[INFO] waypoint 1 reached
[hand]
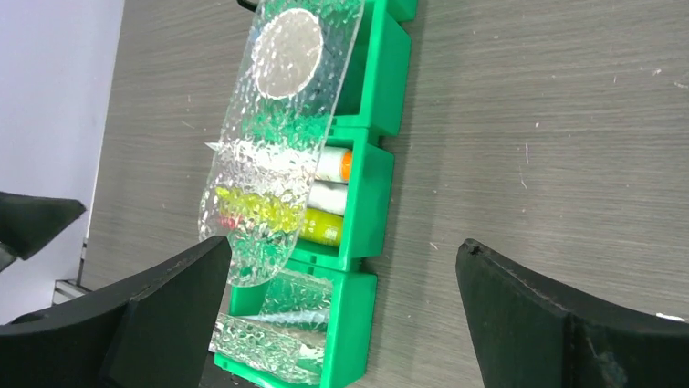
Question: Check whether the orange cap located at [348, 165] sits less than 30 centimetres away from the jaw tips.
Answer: yes

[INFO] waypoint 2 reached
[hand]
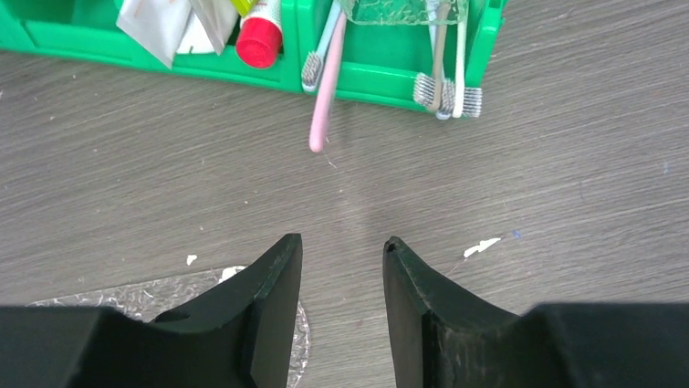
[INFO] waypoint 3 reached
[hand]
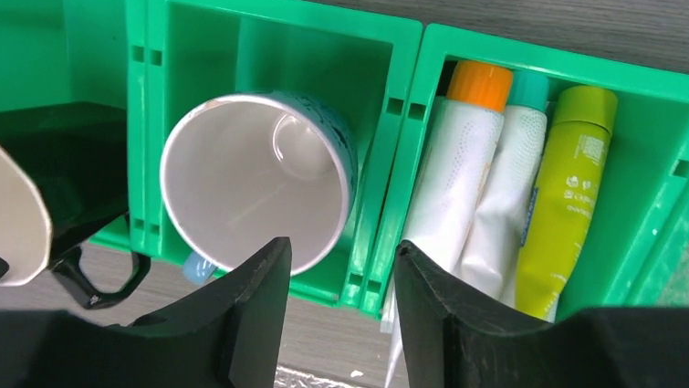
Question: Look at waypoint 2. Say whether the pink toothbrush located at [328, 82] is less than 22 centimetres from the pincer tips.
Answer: yes

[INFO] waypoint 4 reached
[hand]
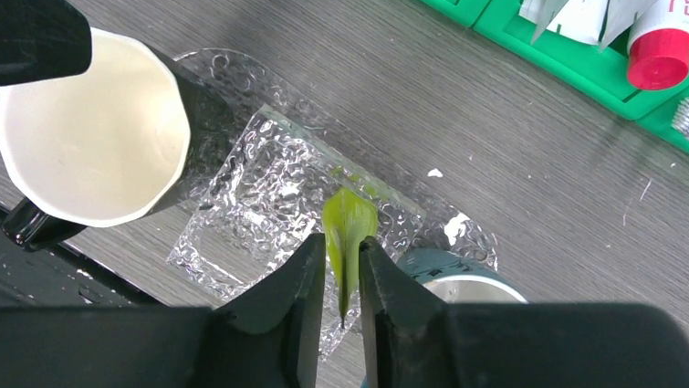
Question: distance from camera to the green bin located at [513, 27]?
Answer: around 23.3 centimetres

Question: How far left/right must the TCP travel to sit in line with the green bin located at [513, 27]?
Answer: right by 10.2 centimetres

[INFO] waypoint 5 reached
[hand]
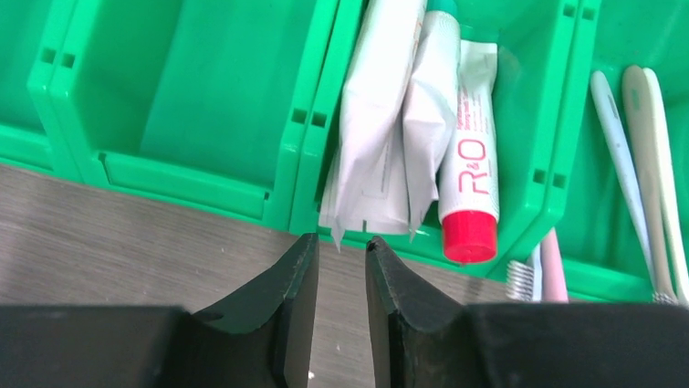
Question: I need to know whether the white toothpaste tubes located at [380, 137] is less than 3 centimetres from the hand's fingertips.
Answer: no

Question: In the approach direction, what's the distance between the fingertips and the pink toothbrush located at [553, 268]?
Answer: around 2.2 centimetres

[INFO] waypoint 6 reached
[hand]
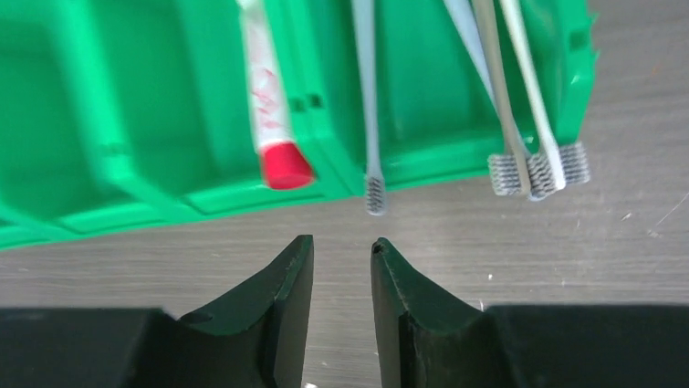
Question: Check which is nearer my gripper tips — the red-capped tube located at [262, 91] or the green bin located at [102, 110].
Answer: the red-capped tube

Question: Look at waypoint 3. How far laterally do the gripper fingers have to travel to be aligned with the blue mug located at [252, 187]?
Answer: left by 4.9 centimetres

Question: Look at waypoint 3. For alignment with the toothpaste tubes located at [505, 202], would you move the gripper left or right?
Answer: right

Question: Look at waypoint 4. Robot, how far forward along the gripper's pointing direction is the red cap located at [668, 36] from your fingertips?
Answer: around 11.3 centimetres

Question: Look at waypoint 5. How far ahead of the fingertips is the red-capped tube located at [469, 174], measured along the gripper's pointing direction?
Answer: around 6.1 centimetres

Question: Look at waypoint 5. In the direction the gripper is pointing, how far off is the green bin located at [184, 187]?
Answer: around 6.6 centimetres

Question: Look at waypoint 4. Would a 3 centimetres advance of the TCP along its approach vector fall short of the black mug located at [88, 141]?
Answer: yes

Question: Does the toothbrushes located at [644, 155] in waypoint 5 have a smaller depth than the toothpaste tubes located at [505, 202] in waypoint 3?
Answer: no

